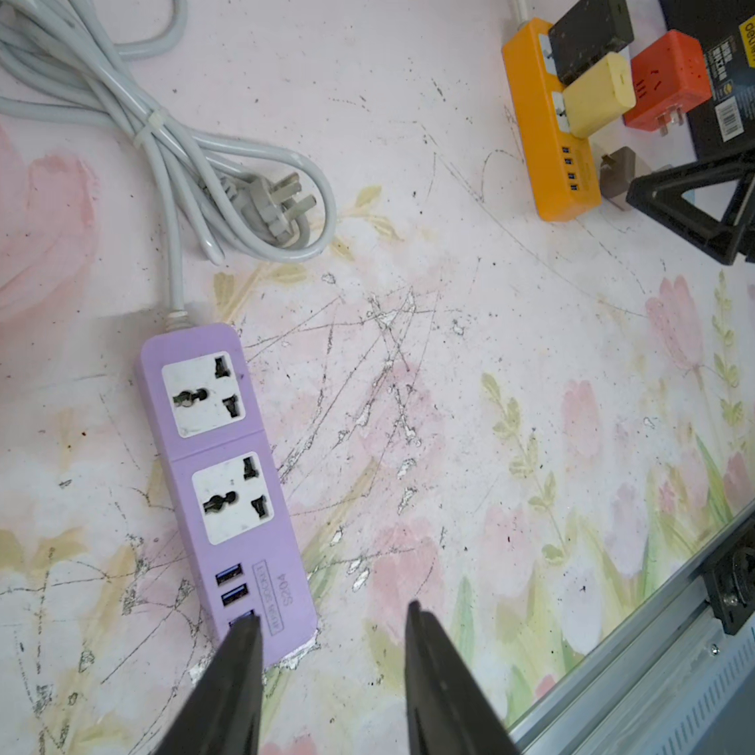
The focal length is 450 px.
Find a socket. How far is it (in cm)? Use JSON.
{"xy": [213, 446], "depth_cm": 21.8}
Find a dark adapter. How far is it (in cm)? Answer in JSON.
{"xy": [589, 34], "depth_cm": 36.9}
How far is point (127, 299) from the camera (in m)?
0.24
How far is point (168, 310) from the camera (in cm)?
24.5
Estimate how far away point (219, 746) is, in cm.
6.4
